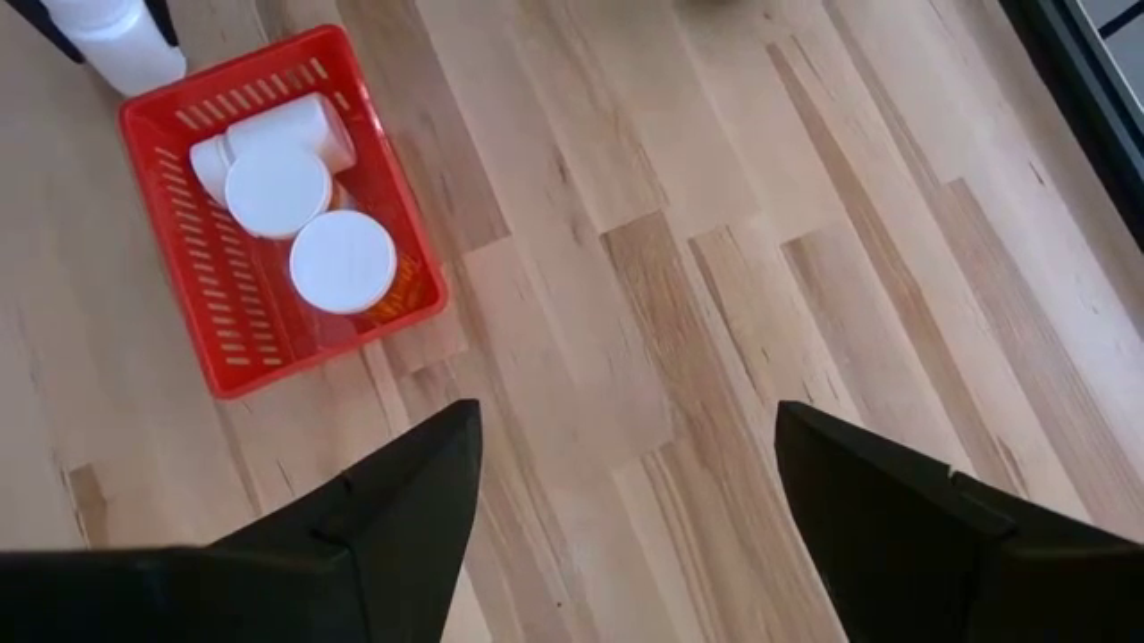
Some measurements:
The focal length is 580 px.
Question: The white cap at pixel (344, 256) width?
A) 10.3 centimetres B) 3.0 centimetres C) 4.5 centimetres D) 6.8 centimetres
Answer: C) 4.5 centimetres

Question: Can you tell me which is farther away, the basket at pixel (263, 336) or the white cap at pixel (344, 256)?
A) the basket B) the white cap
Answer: A) the basket

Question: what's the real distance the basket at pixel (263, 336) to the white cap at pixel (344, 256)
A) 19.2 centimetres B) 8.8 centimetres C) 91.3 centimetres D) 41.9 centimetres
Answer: B) 8.8 centimetres

